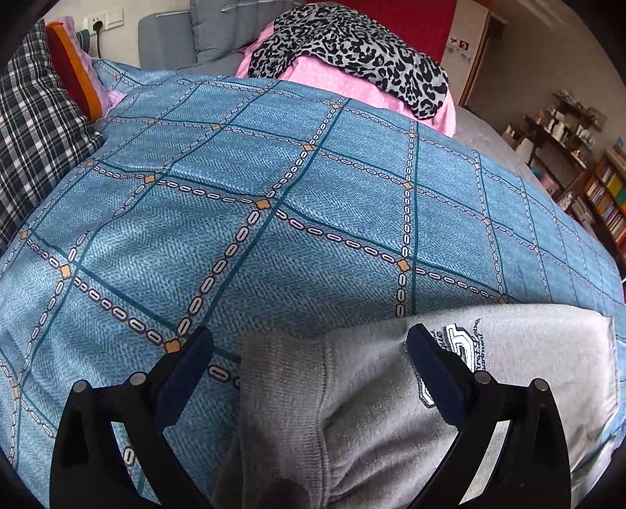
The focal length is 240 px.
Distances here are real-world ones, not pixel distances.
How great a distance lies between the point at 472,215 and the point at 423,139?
16.1 centimetres

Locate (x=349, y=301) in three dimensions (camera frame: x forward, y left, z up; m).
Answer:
(0.168, -0.028, -0.030)

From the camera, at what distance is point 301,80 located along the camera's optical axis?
58.5cm

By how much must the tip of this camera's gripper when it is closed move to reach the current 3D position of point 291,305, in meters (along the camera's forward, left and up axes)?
(0.027, 0.012, 0.004)

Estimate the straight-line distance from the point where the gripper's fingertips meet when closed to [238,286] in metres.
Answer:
0.057

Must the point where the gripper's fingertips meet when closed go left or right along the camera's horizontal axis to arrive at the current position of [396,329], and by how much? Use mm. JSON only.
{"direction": "right", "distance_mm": 51}

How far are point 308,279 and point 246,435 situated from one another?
0.112 m

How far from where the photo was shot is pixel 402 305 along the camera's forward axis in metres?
0.174

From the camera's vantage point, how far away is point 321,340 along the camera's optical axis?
118 millimetres

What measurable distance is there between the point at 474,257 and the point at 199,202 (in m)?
0.288

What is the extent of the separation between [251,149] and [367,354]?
0.798 feet

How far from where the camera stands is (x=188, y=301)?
0.467 ft

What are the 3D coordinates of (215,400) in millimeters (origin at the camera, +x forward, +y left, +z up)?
(111, 54, -80)

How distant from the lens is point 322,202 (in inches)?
8.75

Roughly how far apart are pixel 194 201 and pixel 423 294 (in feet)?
0.698

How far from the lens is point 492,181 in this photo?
32.5cm

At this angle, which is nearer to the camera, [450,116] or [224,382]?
[224,382]

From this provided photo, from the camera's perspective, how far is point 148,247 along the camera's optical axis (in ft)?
0.513

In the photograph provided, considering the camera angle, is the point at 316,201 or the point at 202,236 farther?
the point at 316,201

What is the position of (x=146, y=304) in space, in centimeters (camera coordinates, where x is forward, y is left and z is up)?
(13.3, 11.0, -3.1)

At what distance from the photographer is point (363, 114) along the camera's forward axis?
0.341 m

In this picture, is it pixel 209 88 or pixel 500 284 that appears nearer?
pixel 500 284

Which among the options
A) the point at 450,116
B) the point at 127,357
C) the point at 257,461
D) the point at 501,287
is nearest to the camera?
the point at 257,461

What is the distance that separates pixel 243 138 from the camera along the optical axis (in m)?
0.265

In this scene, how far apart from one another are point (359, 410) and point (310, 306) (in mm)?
76

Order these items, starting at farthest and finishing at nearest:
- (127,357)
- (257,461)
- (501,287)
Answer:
(501,287) > (127,357) > (257,461)

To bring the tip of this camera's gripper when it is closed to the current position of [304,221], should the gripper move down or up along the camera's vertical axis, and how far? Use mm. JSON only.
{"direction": "up", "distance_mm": 66}
